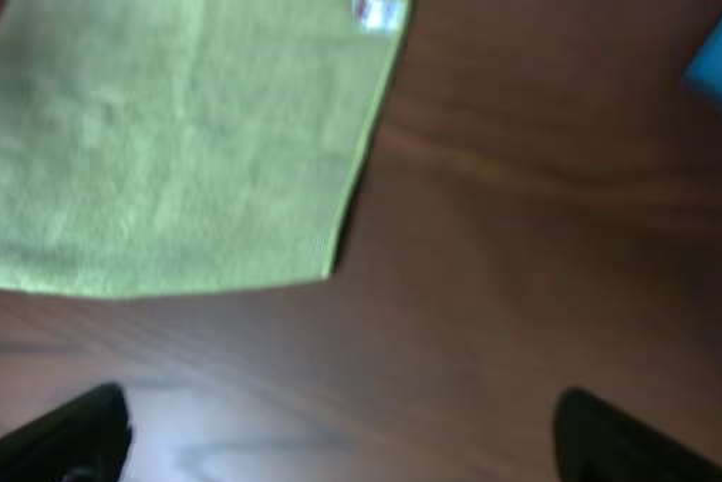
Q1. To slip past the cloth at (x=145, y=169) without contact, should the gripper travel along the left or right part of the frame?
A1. Right.

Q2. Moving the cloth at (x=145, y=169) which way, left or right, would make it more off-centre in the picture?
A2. Left.

